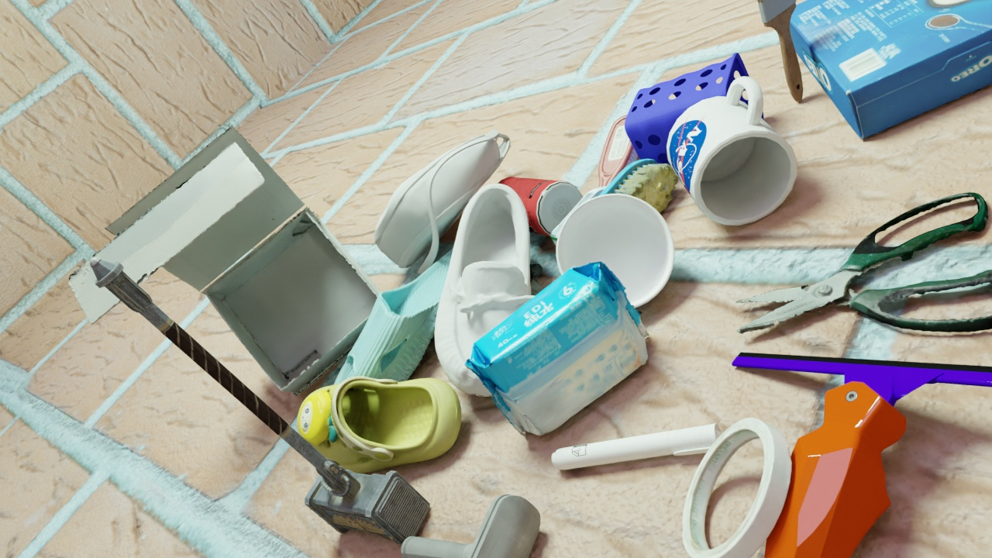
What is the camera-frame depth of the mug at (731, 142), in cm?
65.2
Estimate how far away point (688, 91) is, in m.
0.713
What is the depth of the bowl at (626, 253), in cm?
65.1
